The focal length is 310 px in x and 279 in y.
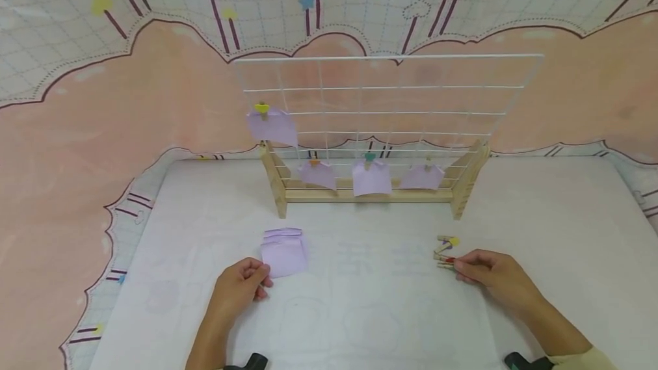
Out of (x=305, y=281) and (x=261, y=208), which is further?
(x=261, y=208)

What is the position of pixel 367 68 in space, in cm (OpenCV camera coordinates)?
(5.5, -18.4, 43.5)

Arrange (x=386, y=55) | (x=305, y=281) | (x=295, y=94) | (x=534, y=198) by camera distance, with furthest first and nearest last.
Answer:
1. (x=534, y=198)
2. (x=305, y=281)
3. (x=295, y=94)
4. (x=386, y=55)

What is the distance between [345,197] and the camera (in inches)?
25.38

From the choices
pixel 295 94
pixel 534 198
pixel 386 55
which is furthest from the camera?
pixel 534 198

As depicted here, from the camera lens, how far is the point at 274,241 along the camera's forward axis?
607 mm

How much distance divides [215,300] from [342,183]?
0.984 feet

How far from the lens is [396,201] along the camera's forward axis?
2.119ft

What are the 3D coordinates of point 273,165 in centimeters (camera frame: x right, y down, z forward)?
(-10.0, -4.0, 56.2)

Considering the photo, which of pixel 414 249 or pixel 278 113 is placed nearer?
pixel 278 113

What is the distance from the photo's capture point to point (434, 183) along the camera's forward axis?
0.58 metres

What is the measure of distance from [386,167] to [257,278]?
0.31 meters

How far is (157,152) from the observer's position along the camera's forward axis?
0.63 meters

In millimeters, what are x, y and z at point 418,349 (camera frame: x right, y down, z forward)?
(141, 287, 513)

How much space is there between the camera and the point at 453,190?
24.59 inches

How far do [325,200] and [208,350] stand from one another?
13.24 inches

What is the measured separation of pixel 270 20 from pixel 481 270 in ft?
1.72

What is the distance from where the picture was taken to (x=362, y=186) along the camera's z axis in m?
0.57

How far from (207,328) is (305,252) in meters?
0.21

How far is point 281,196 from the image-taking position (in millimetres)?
621

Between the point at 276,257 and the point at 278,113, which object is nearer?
the point at 278,113

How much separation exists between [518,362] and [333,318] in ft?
0.92

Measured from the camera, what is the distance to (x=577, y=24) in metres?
0.37
